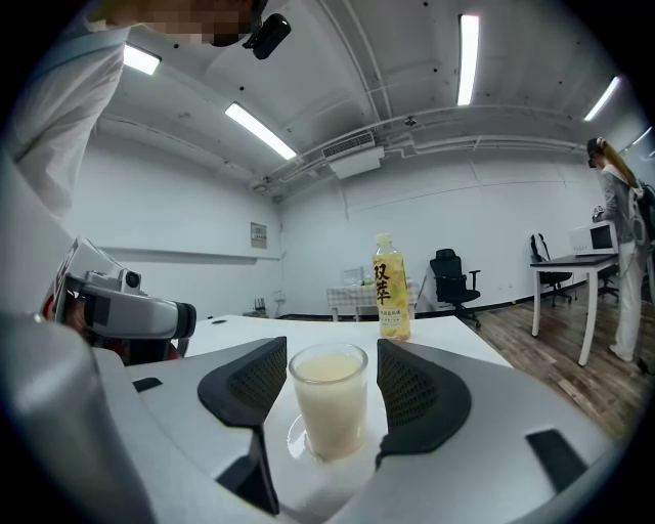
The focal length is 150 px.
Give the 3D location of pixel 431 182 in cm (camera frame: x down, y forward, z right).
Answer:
(-143.0, 230.8, 186.5)

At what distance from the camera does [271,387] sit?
7.0 centimetres

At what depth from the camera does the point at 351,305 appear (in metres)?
1.743

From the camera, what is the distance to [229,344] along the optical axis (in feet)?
1.035

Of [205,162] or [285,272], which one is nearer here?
[205,162]

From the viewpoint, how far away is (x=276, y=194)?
364.7cm

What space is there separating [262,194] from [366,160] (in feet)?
8.008

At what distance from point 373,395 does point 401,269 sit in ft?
0.663

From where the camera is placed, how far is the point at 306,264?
133.82 inches

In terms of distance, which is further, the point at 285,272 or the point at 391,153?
the point at 285,272

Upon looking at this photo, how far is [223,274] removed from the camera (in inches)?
96.17

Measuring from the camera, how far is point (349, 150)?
7.288 ft

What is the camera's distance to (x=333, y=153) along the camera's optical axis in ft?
7.459

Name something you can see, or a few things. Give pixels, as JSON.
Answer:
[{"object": "small round pale dish", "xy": [295, 442]}]

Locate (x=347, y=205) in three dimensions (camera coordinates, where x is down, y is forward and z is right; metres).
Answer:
(-1.151, 3.024, 0.391)

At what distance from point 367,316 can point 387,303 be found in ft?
8.911

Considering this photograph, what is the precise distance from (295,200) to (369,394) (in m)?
3.967

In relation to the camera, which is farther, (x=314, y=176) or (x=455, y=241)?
(x=314, y=176)
